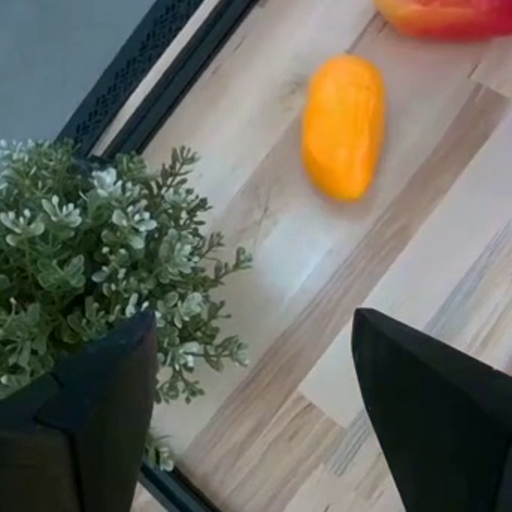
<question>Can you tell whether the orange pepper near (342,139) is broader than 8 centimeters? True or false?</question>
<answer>false</answer>
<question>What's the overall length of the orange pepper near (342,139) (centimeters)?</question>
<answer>10.9</answer>
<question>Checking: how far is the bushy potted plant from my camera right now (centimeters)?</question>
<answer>22.3</answer>
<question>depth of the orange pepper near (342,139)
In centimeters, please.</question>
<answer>33.8</answer>
